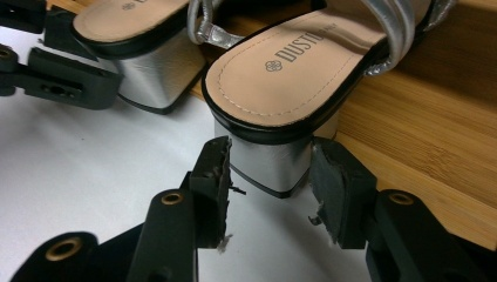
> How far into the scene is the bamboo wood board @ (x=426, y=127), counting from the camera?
roughly 0.141 m
